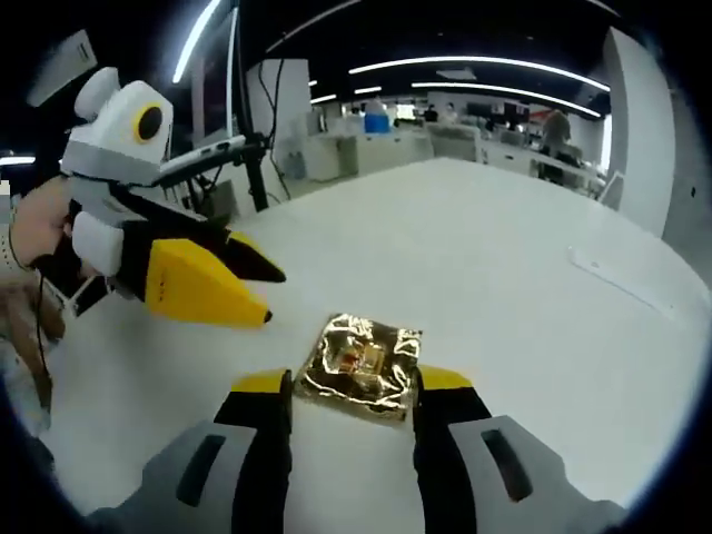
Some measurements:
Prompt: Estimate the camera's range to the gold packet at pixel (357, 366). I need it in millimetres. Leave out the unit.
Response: 128

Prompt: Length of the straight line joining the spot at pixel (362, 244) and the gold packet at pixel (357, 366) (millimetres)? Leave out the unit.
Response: 152

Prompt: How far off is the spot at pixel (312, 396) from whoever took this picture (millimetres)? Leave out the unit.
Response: 116

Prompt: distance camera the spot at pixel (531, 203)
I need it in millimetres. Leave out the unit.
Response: 358

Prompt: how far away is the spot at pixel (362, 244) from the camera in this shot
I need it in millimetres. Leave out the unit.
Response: 255

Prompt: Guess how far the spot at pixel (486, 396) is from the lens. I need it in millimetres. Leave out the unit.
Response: 102

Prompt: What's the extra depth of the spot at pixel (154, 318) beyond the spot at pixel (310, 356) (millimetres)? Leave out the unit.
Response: 34

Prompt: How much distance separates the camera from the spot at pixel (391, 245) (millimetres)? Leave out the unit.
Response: 248

